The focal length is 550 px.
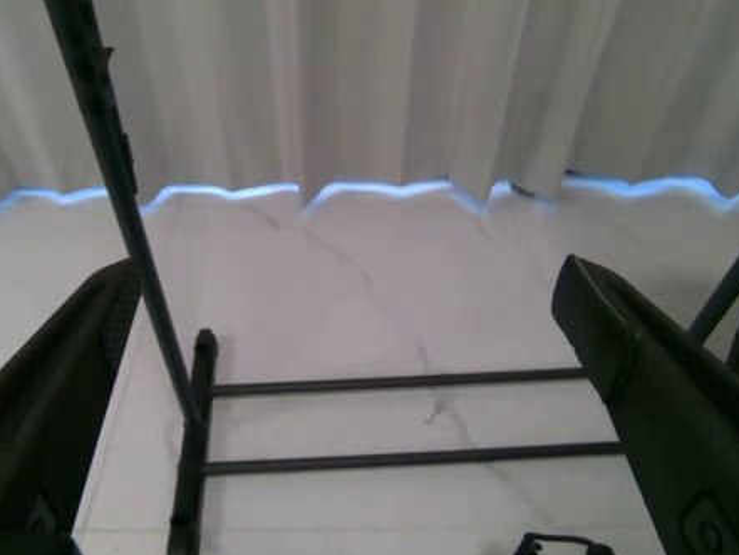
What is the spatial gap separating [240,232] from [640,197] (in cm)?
97.3

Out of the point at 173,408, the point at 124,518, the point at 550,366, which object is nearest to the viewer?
the point at 124,518

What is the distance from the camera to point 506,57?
1.12 m

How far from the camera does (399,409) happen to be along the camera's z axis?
0.89 m

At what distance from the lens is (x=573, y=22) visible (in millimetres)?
1118

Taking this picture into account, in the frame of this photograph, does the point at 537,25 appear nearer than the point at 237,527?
No

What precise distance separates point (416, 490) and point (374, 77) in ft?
2.74

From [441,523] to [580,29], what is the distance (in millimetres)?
956

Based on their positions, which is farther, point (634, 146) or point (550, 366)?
point (634, 146)

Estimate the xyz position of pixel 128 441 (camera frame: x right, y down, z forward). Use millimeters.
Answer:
(-380, 261, 810)

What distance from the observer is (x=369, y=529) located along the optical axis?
744mm

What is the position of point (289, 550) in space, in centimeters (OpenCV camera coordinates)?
(-10.8, 37.0, 71.2)

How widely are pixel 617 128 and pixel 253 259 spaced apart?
2.879ft

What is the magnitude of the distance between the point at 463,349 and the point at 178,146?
2.617 ft

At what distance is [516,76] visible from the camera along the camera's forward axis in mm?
1164

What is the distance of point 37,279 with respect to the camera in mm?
1061

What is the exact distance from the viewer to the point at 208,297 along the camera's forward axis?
1053 millimetres

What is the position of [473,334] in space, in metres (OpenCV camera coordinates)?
(0.191, 0.106, 1.029)

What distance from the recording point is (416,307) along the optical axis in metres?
1.07

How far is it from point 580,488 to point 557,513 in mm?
59

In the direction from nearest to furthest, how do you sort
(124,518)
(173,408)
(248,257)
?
(124,518)
(173,408)
(248,257)

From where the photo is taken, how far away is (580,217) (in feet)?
4.35
